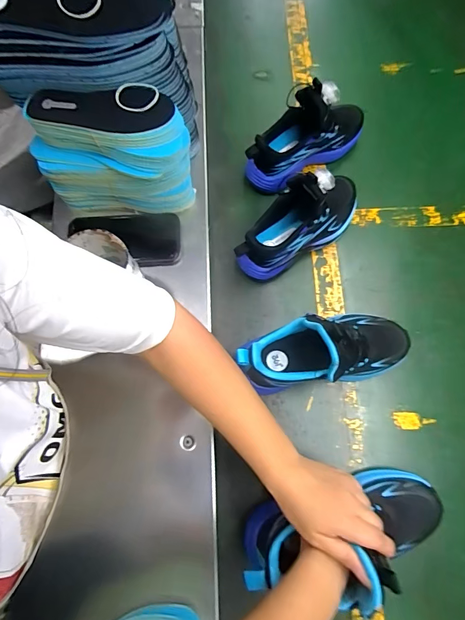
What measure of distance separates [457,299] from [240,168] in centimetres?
38.4

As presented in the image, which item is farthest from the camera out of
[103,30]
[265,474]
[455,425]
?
[455,425]

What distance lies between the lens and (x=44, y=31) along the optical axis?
405 millimetres

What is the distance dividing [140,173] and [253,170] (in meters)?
0.173

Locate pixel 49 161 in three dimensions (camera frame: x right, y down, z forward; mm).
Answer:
(-240, -194, 480)

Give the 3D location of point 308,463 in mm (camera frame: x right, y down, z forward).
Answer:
(77, 157, 372)

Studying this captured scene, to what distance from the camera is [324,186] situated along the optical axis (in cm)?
45.8

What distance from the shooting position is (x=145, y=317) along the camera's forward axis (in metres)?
0.307

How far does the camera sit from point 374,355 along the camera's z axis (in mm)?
463

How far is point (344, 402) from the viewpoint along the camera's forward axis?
1.629 ft

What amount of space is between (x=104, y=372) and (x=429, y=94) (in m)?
0.751

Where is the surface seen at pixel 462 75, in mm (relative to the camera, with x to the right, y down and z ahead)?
(409, -418, 650)

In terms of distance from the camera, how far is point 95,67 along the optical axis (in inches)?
16.57

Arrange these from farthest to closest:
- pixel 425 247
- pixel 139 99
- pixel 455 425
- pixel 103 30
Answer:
1. pixel 425 247
2. pixel 455 425
3. pixel 139 99
4. pixel 103 30

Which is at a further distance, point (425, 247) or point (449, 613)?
point (425, 247)

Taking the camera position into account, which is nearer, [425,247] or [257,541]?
[257,541]

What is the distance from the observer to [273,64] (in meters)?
0.660

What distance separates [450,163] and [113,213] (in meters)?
0.554

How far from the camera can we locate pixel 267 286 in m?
0.553

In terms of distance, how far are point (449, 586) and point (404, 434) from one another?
0.172m

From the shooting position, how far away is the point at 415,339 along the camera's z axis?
520 mm

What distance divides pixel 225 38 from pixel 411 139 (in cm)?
40.1
